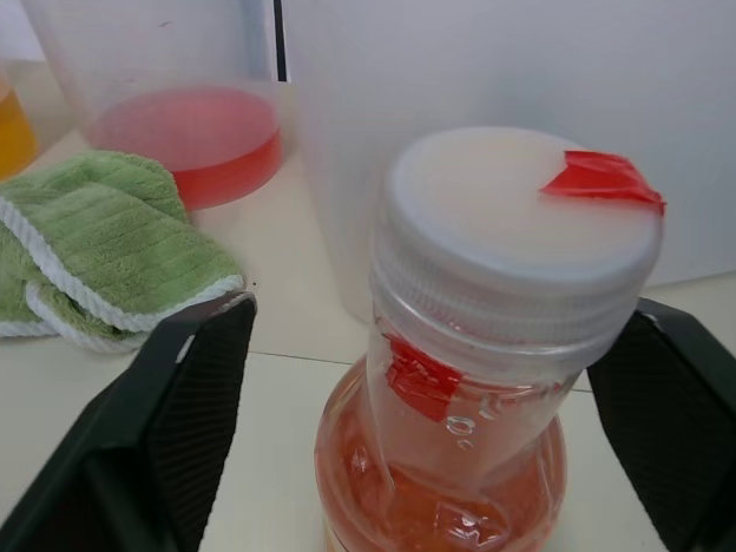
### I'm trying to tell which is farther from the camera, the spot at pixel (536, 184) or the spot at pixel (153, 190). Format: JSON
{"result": "spot at pixel (153, 190)"}

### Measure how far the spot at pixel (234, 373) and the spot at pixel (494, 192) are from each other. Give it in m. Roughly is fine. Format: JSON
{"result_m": 0.05}

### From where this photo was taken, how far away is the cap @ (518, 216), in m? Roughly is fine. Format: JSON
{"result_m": 0.06}

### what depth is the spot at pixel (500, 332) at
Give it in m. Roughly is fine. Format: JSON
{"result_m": 0.06}

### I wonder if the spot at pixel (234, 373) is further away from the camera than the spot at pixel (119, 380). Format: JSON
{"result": true}

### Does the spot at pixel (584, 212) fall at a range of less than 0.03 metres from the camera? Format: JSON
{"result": false}

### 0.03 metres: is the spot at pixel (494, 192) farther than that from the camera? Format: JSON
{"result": true}

